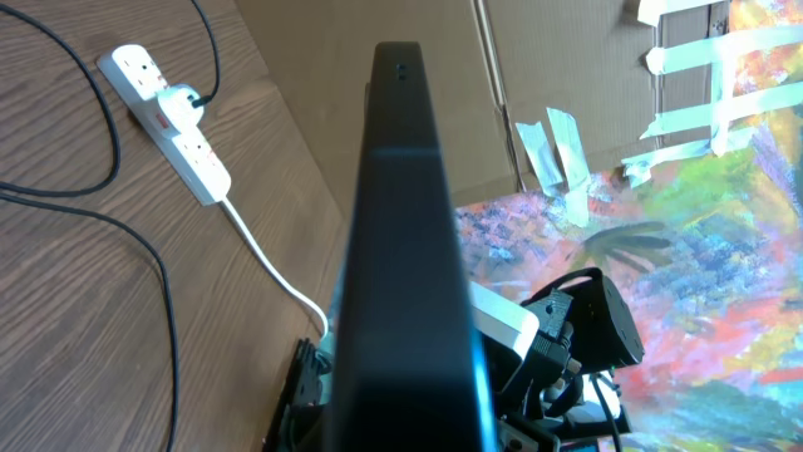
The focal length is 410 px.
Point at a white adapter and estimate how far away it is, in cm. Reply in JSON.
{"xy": [157, 101], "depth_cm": 45.6}
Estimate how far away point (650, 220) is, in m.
1.015
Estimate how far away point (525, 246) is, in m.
1.082
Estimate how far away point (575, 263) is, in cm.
110.3
